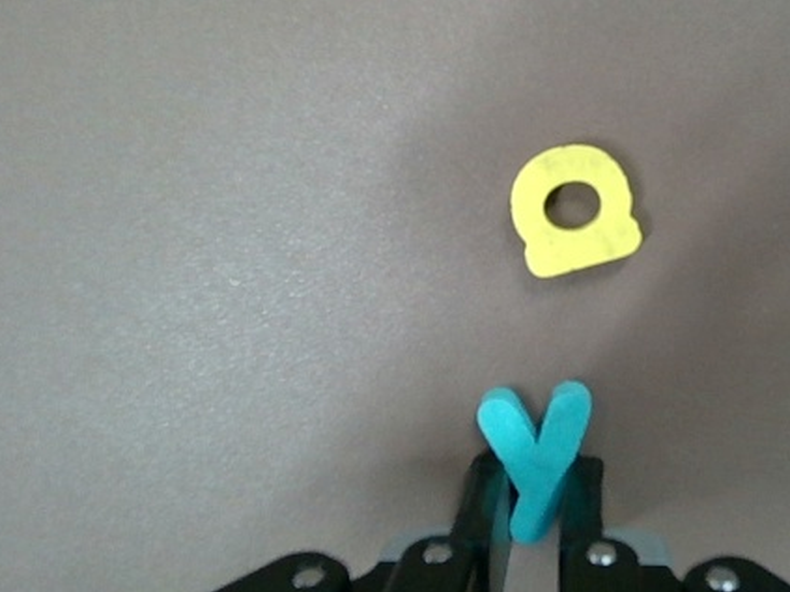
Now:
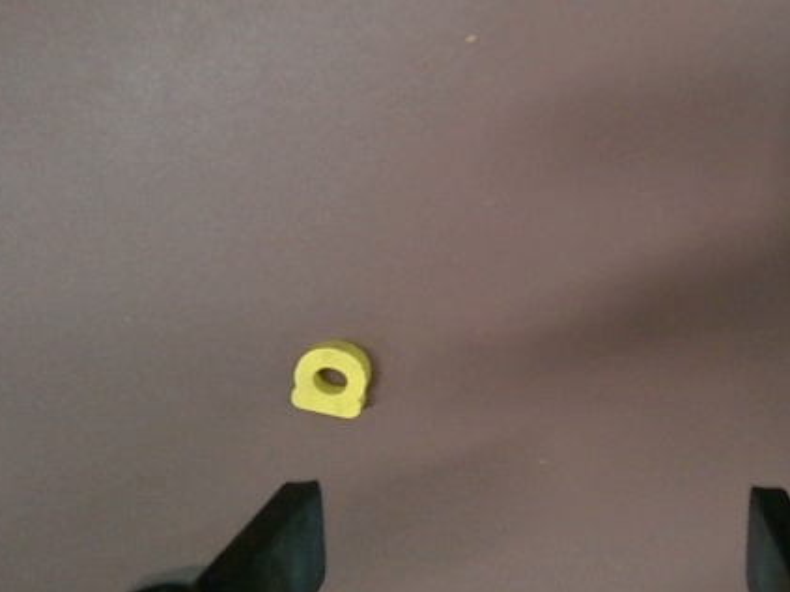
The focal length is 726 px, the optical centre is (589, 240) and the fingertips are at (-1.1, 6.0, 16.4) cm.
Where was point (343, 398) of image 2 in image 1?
[604, 226]
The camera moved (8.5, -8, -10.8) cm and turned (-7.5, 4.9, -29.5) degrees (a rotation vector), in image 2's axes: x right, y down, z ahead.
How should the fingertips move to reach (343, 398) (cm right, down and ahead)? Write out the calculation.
Same point in image 1: (604, 226)
Lens distortion: small
With the camera's turn undone = (604, 226) rotated by (7.5, -4.9, 29.5) degrees = (574, 128)
Disparity in y = 128 - 398 = -270 px
Pixels from centre = 128 - 240 = -112 px
Depth = (focal length * move down - pixels from centre * move ahead) / disparity = (726 * (-8) - (-112) * (-10.8)) / (-270) = (-5808 - 1209.6) / (-270) = -7017.6 / (-270) = 26.0 cm
Right of the camera = (x - centre x) * depth / focal length = (343 - 589) * 26.0 / 726 = -8.8 cm
Down from the camera = (y - centre y) * depth / focal length = (398 - 240) * 26.0 / 726 = 5.7 cm
Offset = (right, down, depth) - fingertips = (-8.8, 5.7, 26.0) - (-1.1, 6.0, 16.4) = (-7.7, -0.3, 9.6) cm
Between the fingers? no
